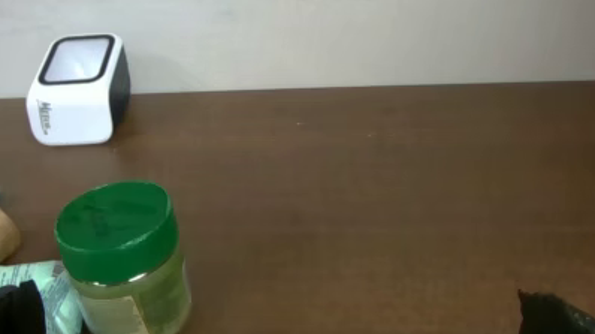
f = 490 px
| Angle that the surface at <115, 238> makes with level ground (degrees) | 3 deg |
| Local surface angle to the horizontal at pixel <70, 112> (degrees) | 81 deg |
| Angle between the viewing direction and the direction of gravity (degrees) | 58 deg |
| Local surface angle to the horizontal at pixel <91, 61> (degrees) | 18 deg |
